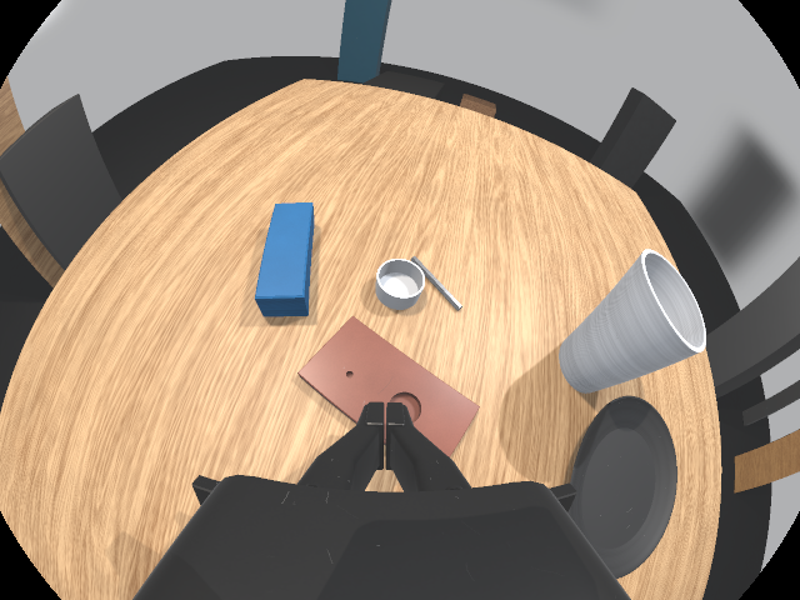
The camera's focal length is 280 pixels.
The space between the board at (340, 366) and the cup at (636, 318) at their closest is 8.1 cm.
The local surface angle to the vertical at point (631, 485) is 90°.
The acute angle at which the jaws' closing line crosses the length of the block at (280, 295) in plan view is 82°.
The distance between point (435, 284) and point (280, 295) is 11.0 cm.
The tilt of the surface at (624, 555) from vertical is 66°.
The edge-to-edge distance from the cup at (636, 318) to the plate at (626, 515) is 1.1 cm.
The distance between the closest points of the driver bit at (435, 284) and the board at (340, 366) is 5.4 cm.
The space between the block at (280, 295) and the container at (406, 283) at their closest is 4.6 cm.
